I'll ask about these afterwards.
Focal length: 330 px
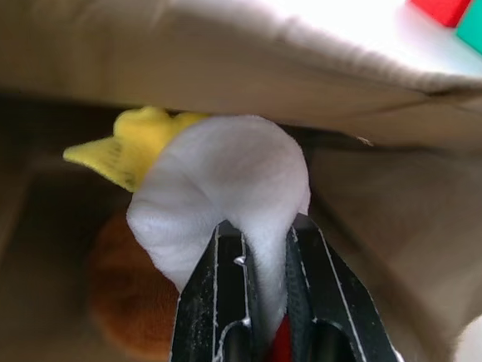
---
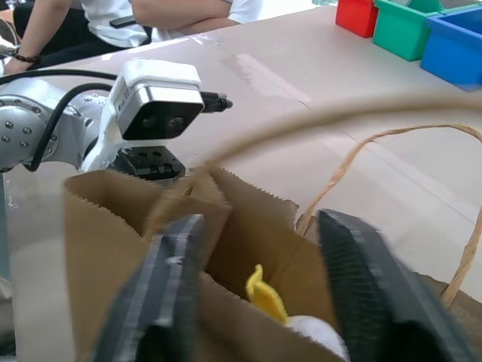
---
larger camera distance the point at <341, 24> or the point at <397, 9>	The point at <341, 24>
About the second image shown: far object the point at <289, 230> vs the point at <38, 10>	The point at <38, 10>
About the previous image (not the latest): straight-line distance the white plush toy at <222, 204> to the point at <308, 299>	0.034 metres
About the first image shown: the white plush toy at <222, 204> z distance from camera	0.087 metres
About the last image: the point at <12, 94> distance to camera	0.242 metres
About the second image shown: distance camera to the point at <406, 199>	0.325 metres
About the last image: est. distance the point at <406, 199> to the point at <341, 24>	0.491 metres
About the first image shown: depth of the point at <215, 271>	0.068 metres
